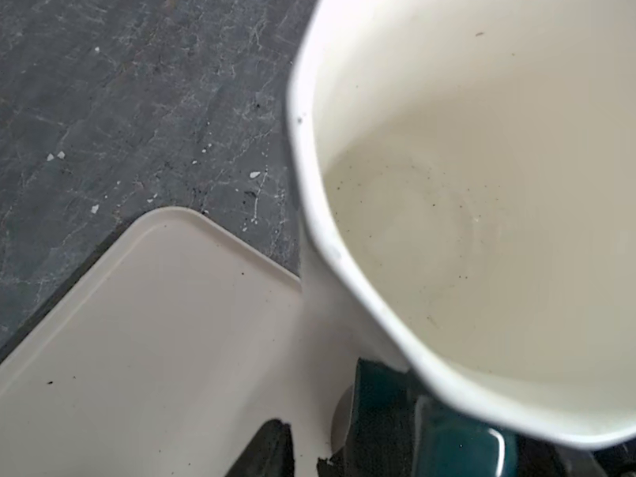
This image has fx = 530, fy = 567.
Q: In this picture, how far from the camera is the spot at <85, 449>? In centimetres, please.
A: 37.6
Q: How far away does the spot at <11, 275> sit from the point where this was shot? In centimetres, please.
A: 41.0
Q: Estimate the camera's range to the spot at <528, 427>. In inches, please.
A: 2.6
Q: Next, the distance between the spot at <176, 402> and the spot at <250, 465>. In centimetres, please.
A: 32.2
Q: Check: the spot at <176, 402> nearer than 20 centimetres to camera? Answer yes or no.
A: No
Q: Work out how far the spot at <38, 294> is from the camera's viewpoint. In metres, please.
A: 0.409
